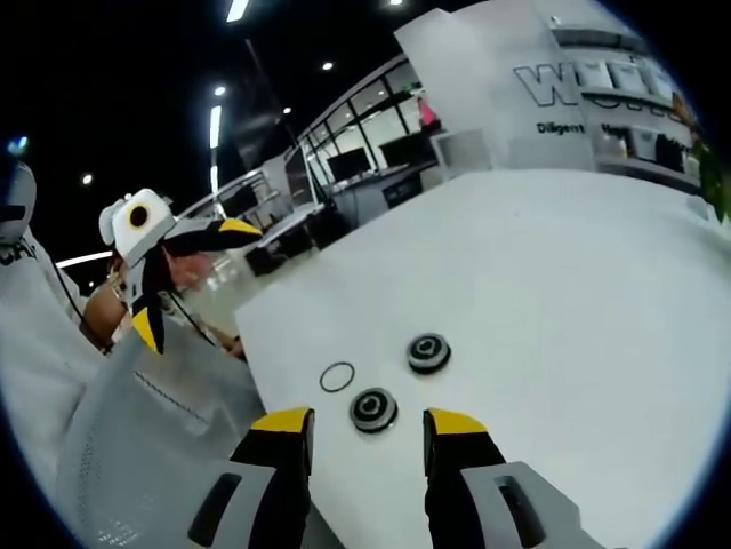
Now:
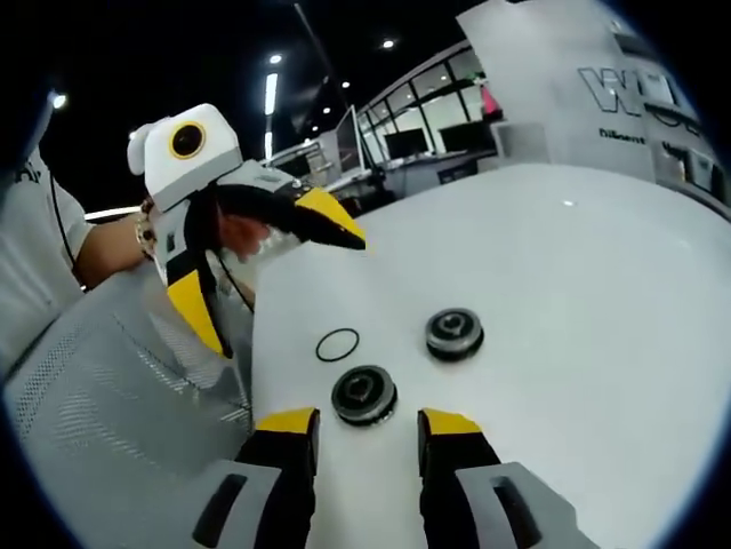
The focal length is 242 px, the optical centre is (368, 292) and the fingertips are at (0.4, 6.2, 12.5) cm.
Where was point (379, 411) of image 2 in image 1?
[388, 419]
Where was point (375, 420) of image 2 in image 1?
[385, 427]
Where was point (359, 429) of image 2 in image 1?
[374, 436]
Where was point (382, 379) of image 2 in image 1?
[384, 396]
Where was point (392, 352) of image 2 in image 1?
[383, 374]
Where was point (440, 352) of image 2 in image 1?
[420, 369]
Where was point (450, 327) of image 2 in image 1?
[425, 349]
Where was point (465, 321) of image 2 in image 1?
[435, 343]
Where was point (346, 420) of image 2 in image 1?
[362, 429]
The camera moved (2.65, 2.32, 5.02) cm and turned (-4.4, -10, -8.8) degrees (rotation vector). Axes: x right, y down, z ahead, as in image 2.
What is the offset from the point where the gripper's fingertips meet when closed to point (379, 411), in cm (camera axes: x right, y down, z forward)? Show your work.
In image 1: (388, 419)
Lens distortion: small
Corrected for the turn = (388, 419) rotated by (4.4, 10, 8.8) degrees = (412, 403)
Disparity in x = 412 - 379 = 33 px
Pixels from centre = 412 - 368 = 44 px
Depth = (focal length × move right - pixels from centre × move ahead) / disparity = (242 × 2.65 - 44 × 5.02) / 33 = (641.3 - 220.88) / 33 = 420.42 / 33 = 12.7 cm
Right of the camera ≈ 0.6 cm
Down from the camera ≈ 6.8 cm
Offset = (right, down, depth) - fingertips = (0.6, 6.8, 12.7) - (0.4, 6.2, 12.5) = (0.2, 0.6, 0.2) cm
Would closing now pinch that exact spot? yes
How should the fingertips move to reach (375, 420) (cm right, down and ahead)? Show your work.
In image 1: (385, 427)
Lens distortion: large, but it has little effect on this depth
Corrected for the turn = (385, 427) rotated by (4.4, 10, 8.8) degrees = (407, 410)
Disparity in x = 407 - 375 = 32 px
Pixels from centre = 407 - 368 = 39 px
Depth = (focal length × move right - pixels from centre × move ahead) / disparity = (242 × 2.65 - 39 × 5.02) / 32 = (641.3 - 195.78) / 32 = 445.52 / 32 = 13.9 cm
Right of the camera ≈ 0.4 cm
Down from the camera ≈ 8.1 cm
Offset = (right, down, depth) - fingertips = (0.4, 8.1, 13.9) - (0.4, 6.2, 12.5) = (0.0, 1.9, 1.4) cm
Would closing now pinch that exact spot? no
